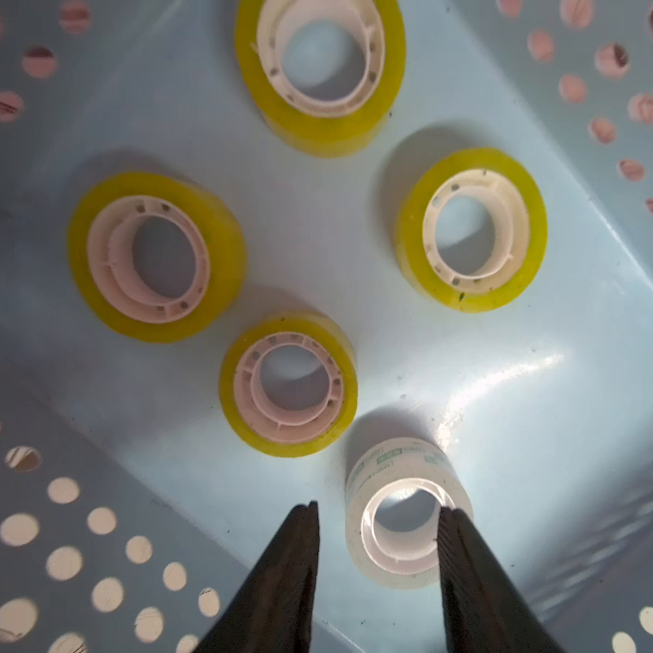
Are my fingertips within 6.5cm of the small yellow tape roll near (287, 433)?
yes
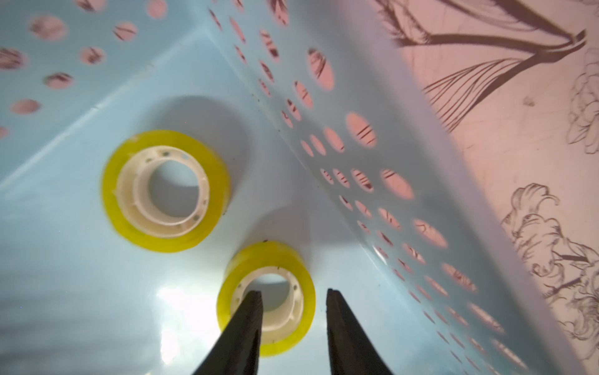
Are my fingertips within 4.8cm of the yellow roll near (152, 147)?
no
